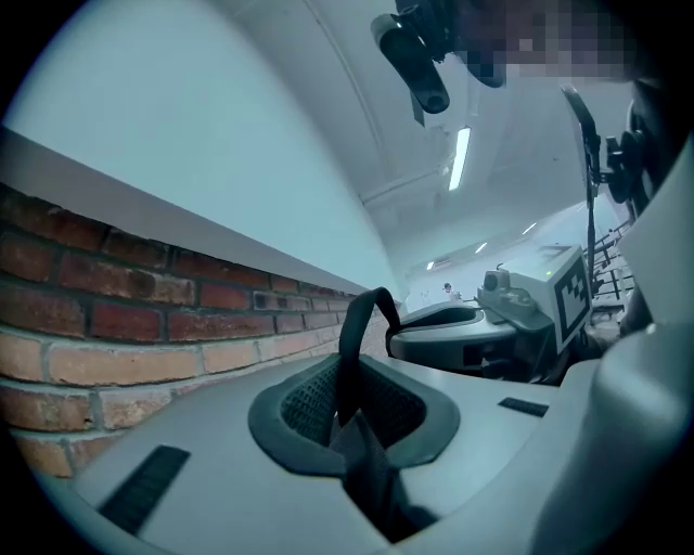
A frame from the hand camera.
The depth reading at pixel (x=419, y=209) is 2.72 meters.
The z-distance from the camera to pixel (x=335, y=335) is 0.64 meters.
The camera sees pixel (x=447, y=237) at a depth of 3.00 meters.
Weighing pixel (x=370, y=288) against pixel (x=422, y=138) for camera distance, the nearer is pixel (x=370, y=288).
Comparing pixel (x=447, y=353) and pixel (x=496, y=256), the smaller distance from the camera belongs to pixel (x=447, y=353).
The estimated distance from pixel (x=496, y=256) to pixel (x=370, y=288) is 4.81 meters.
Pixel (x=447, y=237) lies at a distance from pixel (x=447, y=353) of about 3.59 meters.
